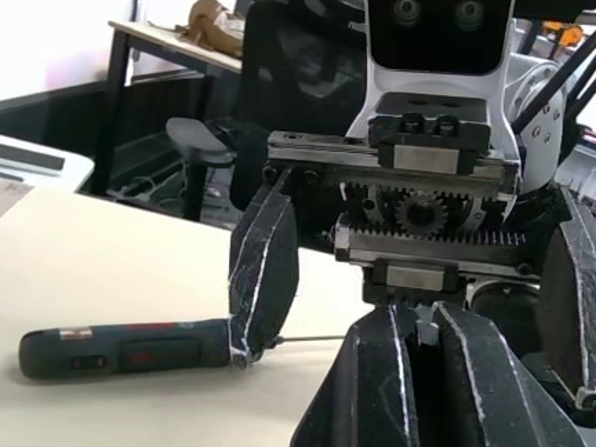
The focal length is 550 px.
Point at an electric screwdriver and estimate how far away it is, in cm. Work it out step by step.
Location: (124, 349)
Edges: (122, 325), (125, 373)
Size in the image = √((125 − 122)² + (373 − 325)²) = 48 px
Physical size ≈ 3.4 cm
Distance = focal length × physical size / size in the image = 550 × 3.4 / 48 = 39.0 cm
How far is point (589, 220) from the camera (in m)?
0.141
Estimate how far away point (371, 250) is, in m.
0.161
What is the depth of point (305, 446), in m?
0.065
